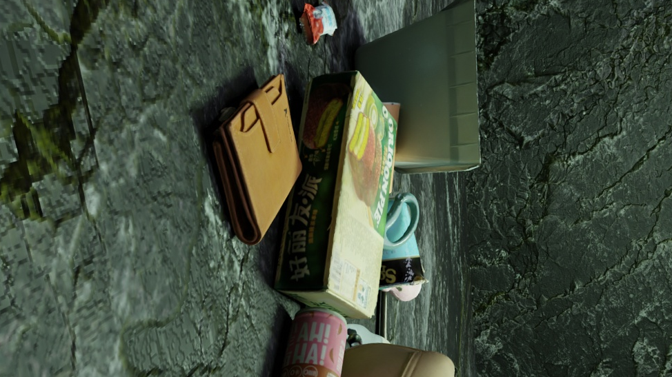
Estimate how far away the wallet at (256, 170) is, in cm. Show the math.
Opposite edges: (281, 74), (247, 244)
Actual span ≈ 15.0 cm
Span in the image = √((281 - 247)² + (244 - 74)²) = 173 px
Focal length ≈ 630 px
Distance from the camera = focal length · actual span / span in the image = 630 · 15.0 / 173 = 54.6 cm
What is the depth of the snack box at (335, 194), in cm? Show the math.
Opposite edges: (359, 72), (321, 307)
Actual span ≈ 25.2 cm
Span in the image = √((359 - 321)² + (307 - 72)²) = 238 px
Distance from the camera = focal length · actual span / span in the image = 630 · 25.2 / 238 = 66.7 cm
